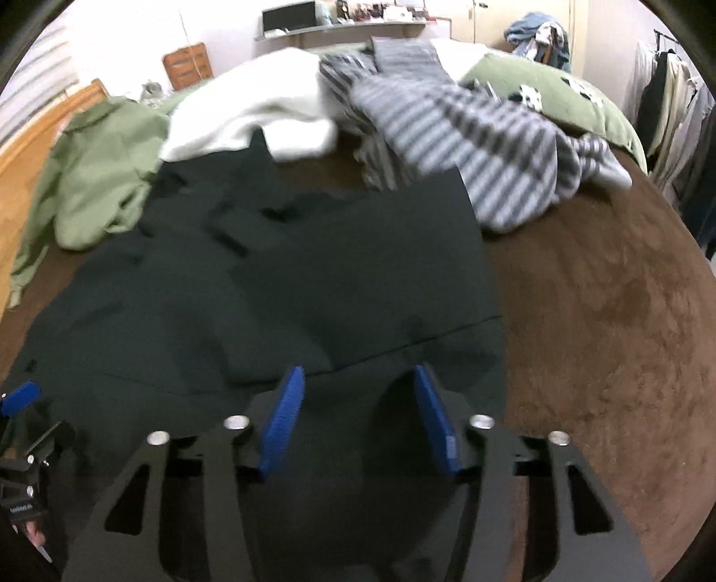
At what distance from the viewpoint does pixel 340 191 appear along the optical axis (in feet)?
0.863

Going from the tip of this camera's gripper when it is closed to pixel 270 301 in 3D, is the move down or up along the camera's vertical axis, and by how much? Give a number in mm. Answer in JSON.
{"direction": "up", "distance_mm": 34}

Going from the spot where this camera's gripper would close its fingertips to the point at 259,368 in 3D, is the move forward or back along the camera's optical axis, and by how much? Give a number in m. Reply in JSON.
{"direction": "forward", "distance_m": 0.038}

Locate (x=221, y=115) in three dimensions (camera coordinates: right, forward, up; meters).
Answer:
(-0.219, 0.332, 0.294)

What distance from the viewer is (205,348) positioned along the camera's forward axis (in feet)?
0.593

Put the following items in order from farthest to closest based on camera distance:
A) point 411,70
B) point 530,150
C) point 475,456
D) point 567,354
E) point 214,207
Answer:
point 411,70 > point 214,207 > point 530,150 > point 567,354 > point 475,456

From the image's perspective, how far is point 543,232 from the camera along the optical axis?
0.248m

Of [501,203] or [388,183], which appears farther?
[388,183]

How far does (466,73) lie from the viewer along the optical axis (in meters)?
0.369

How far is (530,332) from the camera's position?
18.8cm

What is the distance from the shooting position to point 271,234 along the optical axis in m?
0.247

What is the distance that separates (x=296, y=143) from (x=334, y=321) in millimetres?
318

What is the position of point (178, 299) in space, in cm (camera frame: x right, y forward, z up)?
(-15.9, 20.8, -0.1)

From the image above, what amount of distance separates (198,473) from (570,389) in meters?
0.233

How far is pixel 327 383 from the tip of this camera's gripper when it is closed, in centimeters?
3.6

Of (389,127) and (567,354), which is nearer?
(567,354)

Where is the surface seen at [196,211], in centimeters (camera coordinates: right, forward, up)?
(-19.2, 27.8, 10.4)

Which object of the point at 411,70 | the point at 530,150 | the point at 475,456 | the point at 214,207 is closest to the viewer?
the point at 475,456

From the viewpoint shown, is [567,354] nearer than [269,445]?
No

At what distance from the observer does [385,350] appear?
155 millimetres

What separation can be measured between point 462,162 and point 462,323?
18.1 cm

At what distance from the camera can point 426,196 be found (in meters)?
0.173

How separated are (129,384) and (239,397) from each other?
0.103m

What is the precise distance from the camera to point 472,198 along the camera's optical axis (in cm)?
23.2

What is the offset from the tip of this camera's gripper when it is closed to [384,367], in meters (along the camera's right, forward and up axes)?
(0.014, 0.024, -0.003)

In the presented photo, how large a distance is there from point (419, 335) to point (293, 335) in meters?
0.079

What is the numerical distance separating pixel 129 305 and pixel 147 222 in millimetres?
123
